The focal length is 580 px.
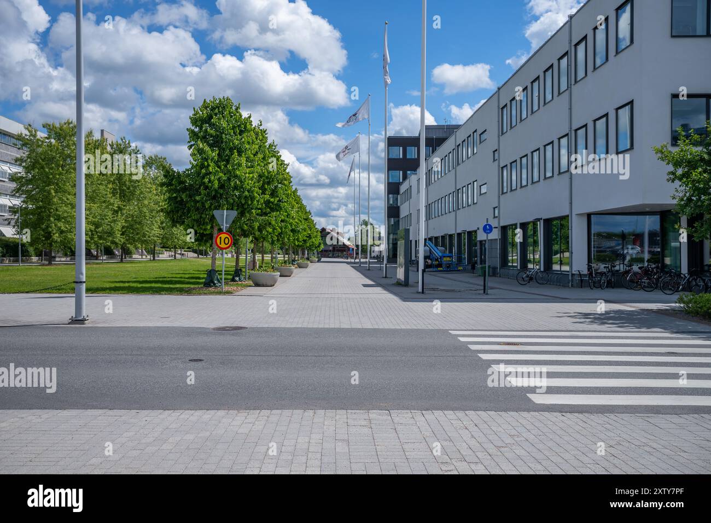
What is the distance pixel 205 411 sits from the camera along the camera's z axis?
6.03 m

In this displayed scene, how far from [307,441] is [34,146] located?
6280 centimetres

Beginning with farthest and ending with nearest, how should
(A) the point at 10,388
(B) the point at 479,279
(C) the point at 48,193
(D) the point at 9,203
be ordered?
(D) the point at 9,203, (C) the point at 48,193, (B) the point at 479,279, (A) the point at 10,388

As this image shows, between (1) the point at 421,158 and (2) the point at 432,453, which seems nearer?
(2) the point at 432,453

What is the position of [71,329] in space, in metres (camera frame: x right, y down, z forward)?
(-6.15, 1.46, 12.47)

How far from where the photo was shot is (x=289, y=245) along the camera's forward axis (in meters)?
55.5

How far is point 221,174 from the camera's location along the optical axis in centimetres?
2283

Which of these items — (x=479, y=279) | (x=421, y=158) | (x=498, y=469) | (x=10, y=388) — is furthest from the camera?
(x=479, y=279)

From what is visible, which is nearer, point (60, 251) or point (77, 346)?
point (77, 346)

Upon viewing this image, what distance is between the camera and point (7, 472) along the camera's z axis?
4227 mm

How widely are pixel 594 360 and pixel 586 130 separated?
1970 cm

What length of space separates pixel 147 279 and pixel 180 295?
1135 centimetres

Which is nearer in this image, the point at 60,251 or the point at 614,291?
the point at 614,291

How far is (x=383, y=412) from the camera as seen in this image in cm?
603

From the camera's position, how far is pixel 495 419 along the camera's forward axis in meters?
5.82

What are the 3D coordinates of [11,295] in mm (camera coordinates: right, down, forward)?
(-12333, 1224, 20625)

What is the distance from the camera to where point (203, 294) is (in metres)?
22.0

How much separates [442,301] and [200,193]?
35.2 feet

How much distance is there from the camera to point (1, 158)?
78562 mm

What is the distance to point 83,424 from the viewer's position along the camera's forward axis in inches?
218

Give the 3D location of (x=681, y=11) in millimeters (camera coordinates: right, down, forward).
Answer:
(12341, -9465, 21781)

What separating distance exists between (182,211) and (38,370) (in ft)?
53.4

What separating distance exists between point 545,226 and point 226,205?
17166 millimetres
